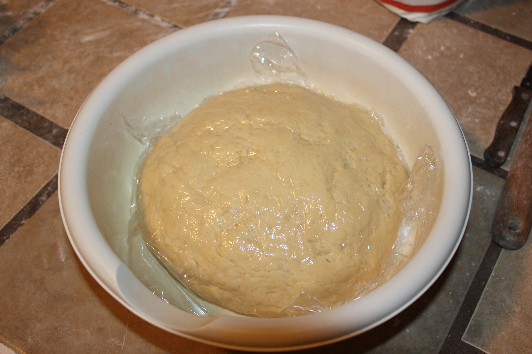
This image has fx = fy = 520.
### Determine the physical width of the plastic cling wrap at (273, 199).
about 220 mm

